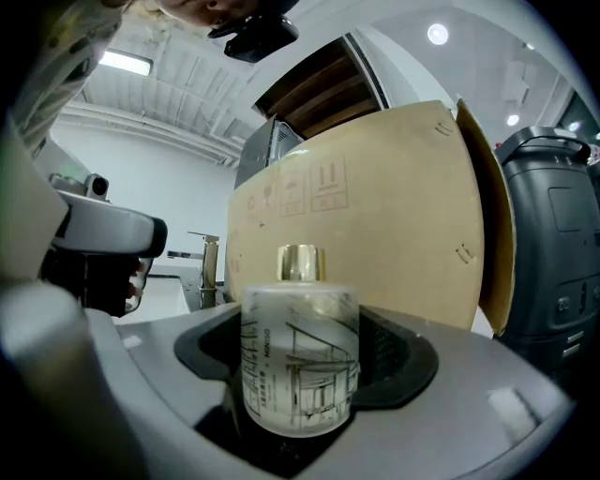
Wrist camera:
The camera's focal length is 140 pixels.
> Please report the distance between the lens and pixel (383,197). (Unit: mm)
approximately 130 millimeters
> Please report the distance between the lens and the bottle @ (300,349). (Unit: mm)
approximately 65 millimeters
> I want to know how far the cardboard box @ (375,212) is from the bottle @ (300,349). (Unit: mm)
approximately 134 millimeters
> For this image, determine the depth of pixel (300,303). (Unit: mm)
approximately 72 millimeters
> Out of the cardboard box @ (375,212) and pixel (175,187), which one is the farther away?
pixel (175,187)
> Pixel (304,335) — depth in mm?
approximately 67 millimeters
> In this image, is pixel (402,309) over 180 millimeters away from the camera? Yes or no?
no
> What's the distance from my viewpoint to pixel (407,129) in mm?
approximately 110 millimeters
